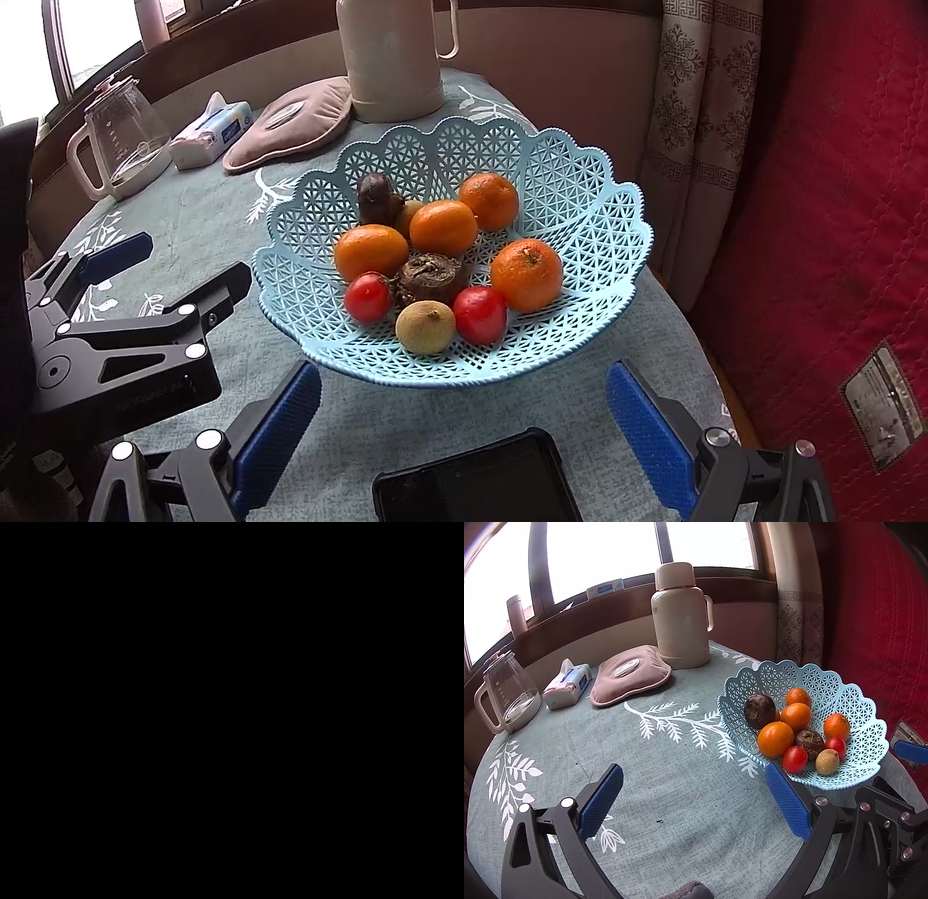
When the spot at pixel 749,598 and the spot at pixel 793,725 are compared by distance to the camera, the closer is the spot at pixel 793,725.
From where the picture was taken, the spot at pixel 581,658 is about 19.4 inches away.
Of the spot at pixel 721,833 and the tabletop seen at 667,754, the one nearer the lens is the spot at pixel 721,833.
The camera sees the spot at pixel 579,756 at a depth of 8.4 inches.
